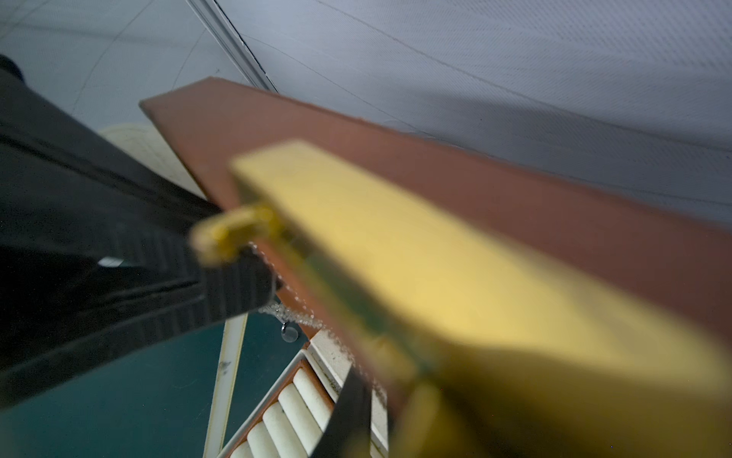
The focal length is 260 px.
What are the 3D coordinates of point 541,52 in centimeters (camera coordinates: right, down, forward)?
(13.8, -13.1, 21.1)

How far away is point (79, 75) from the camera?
0.409 metres

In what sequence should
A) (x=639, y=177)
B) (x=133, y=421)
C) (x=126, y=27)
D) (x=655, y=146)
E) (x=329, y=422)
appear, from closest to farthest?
(x=329, y=422) < (x=655, y=146) < (x=639, y=177) < (x=133, y=421) < (x=126, y=27)

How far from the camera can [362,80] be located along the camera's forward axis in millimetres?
360

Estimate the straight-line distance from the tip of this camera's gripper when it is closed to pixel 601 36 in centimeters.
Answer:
25.2

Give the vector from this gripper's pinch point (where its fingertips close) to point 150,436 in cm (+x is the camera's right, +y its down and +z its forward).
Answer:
(-24.0, 16.2, 17.9)

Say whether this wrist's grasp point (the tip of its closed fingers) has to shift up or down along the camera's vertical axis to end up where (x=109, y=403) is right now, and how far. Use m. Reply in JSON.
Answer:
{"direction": "down", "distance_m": 0.158}

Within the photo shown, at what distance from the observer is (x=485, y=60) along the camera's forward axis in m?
0.234

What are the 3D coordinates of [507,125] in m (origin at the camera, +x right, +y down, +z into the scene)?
(0.145, -0.099, 0.279)

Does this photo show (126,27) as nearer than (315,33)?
No

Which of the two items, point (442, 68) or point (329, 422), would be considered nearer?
point (329, 422)

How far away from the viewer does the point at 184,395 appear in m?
0.287

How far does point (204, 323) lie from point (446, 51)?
282 millimetres

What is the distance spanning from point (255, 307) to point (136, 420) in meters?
0.382

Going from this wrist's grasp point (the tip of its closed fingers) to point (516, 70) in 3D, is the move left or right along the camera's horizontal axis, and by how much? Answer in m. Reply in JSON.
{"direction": "right", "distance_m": 0.127}

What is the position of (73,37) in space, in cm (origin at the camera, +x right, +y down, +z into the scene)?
(-46.0, -26.3, 39.2)

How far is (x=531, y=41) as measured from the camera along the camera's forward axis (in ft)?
0.678

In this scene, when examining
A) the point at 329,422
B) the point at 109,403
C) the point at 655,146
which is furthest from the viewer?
the point at 109,403

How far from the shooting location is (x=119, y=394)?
0.321m

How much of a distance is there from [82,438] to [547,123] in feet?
2.014

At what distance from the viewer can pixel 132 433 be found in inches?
11.22

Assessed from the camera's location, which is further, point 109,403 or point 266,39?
point 266,39

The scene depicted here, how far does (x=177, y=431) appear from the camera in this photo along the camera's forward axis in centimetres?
26.7

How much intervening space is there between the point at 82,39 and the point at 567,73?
0.658m

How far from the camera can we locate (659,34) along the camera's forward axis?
0.530 feet

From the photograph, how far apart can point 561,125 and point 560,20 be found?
8.7 centimetres

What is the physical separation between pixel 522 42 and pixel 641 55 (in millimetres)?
77
